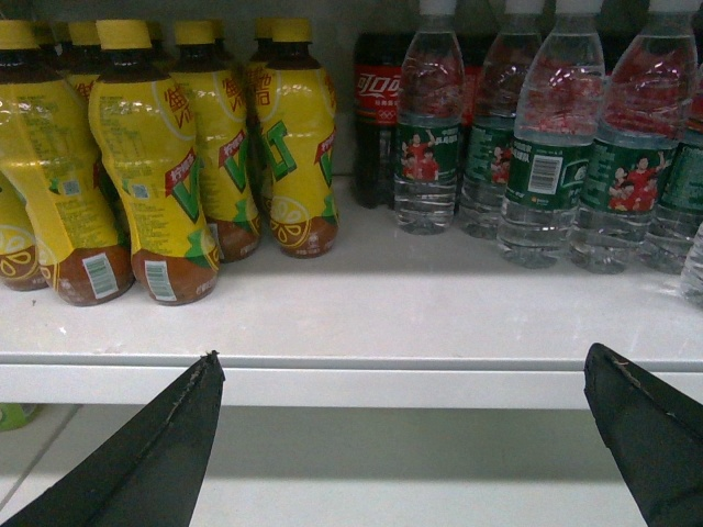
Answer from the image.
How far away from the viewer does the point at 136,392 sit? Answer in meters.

The point at 136,392 sits about 0.31 m away.

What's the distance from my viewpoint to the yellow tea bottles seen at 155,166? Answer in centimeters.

Around 30 cm.

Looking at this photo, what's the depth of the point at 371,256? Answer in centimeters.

Maybe 43 cm.

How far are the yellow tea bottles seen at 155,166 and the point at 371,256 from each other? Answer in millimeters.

Looks like 210 mm.

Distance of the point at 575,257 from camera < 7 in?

no

